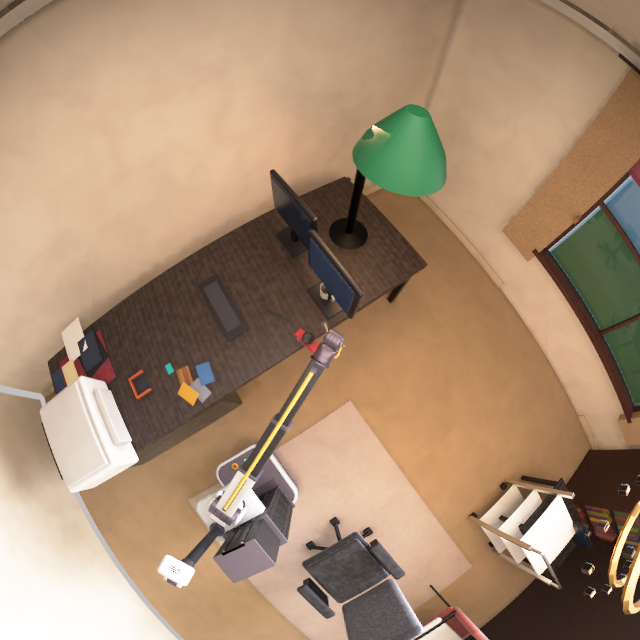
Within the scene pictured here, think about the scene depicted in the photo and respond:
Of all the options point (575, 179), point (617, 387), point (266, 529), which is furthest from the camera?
point (617, 387)

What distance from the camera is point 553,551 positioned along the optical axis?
47.94 inches

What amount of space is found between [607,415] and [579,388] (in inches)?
19.37

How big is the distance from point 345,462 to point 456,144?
304.4 centimetres

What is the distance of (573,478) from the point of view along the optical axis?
2.05 metres

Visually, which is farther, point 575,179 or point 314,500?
point 314,500

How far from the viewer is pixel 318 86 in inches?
59.18

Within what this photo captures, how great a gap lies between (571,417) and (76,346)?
4.85m

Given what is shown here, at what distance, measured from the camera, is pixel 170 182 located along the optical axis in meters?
1.54

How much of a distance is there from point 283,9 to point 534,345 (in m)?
3.61

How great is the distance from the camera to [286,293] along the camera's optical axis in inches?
72.10

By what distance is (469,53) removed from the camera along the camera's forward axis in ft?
4.63

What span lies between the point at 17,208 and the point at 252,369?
1718 mm

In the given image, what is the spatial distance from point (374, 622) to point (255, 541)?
103.3 centimetres

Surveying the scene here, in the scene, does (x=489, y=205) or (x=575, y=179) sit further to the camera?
(x=489, y=205)

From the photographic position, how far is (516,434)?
90.09 inches

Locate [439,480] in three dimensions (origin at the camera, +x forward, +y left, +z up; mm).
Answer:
(2158, -1059, -1422)

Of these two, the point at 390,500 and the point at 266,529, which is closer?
the point at 266,529

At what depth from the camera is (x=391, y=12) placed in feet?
3.59

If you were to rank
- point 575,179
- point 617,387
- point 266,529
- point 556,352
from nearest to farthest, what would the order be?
1. point 266,529
2. point 575,179
3. point 617,387
4. point 556,352

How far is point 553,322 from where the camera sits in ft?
7.48

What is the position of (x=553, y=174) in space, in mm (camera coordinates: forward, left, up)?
(1466, -1723, 1074)

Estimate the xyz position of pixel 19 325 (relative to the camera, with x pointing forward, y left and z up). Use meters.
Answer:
(1.379, 2.311, -0.042)
